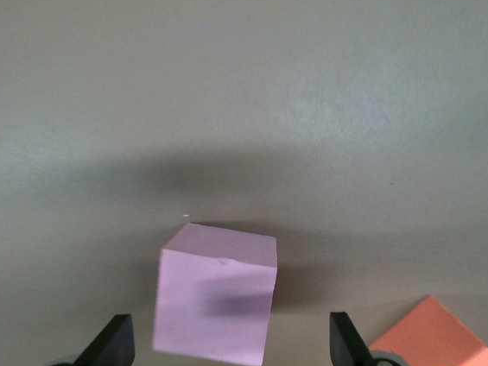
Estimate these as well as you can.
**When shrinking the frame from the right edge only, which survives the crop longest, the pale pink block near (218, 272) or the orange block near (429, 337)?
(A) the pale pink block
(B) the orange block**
A

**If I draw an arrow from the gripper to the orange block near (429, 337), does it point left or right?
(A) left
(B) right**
B

